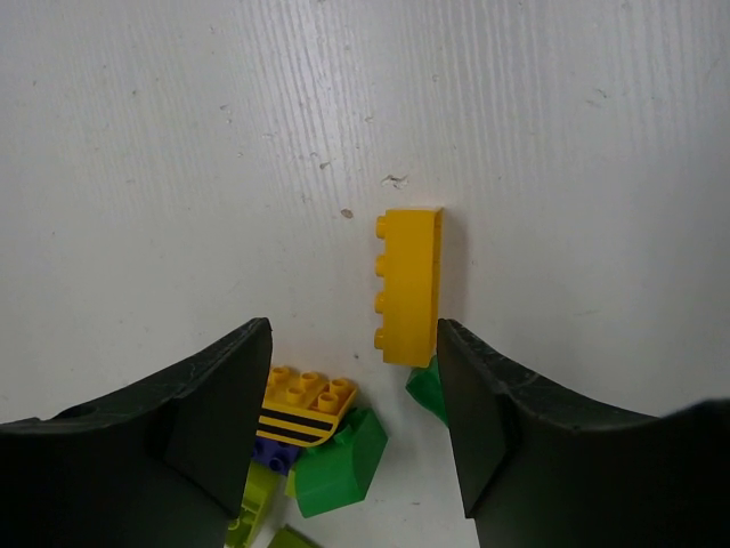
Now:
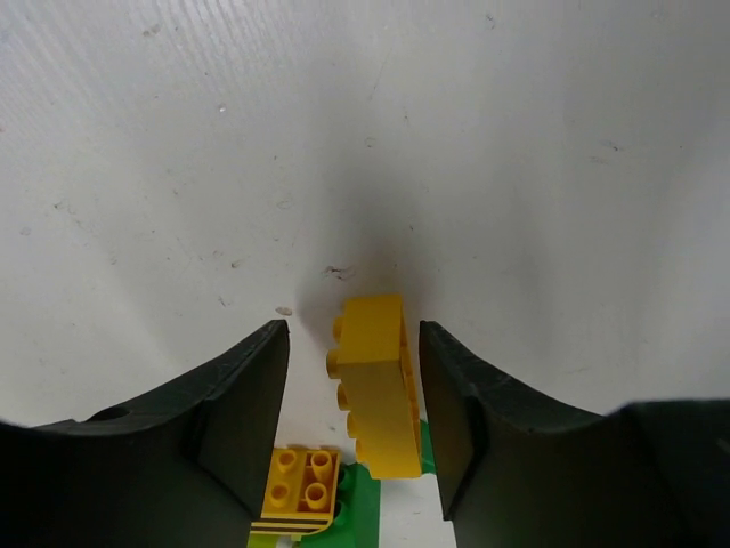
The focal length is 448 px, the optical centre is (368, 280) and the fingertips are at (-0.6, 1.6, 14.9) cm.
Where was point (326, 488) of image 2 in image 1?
[339, 398]
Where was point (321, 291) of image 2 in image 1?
[379, 197]
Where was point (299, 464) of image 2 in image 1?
[318, 383]
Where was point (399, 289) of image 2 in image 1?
[439, 202]
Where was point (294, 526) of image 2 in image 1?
[300, 430]
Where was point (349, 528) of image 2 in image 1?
[348, 444]
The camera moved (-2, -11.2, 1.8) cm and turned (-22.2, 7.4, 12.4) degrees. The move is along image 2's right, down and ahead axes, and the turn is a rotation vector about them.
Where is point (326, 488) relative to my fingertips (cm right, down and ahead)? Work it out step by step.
Same point in image 1: (339, 398)
Lens distortion: small
With the camera's turn undone = (339, 398) rotated by (22.2, -7.4, -12.4) degrees = (289, 233)
Parallax in y = 233 − 488 = -255 px
Pixels from centre = 233 − 280 = -47 px
Depth = (focal length × move down − pixels from centre × move ahead) ÷ parallax = (448 × (-11.2) − (-47) × 1.8) ÷ (-255) = (-5017.6 − (-84.6)) ÷ (-255) = -4933 ÷ (-255) = 19.3 cm
Right of the camera = (x − centre x) × depth ÷ focal length = (326 − 368) × 19.3 ÷ 448 = -1.8 cm
Down from the camera = (y − centre y) × depth ÷ focal length = (488 − 280) × 19.3 ÷ 448 = 9.0 cm
From the fingertips = (right, down, depth) − fingertips = (-1.8, 9.0, 19.3) − (-0.6, 1.6, 14.9) = (-1.2, 7.4, 4.4) cm
Would closing now pinch that exact spot? no
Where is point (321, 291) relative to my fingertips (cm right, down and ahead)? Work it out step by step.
Same point in image 1: (379, 197)
Lens distortion: small
With the camera's turn undone = (379, 197) rotated by (22.2, -7.4, -12.4) degrees = (275, -2)
Parallax in y = -2 − 291 = -293 px
Pixels from centre = -2 − 280 = -282 px
Depth = (focal length × move down − pixels from centre × move ahead) ÷ parallax = (448 × (-11.2) − (-282) × 1.8) ÷ (-293) = (-5017.6 − (-507.6)) ÷ (-293) = -4510 ÷ (-293) = 15.4 cm
Right of the camera = (x − centre x) × depth ÷ focal length = (321 − 368) × 15.4 ÷ 448 = -1.6 cm
Down from the camera = (y − centre y) × depth ÷ focal length = (291 − 280) × 15.4 ÷ 448 = 0.4 cm
From the fingertips = (right, down, depth) − fingertips = (-1.6, 0.4, 15.4) − (-0.6, 1.6, 14.9) = (-1.0, -1.2, 0.5) cm
Would closing now pinch that exact spot? maybe
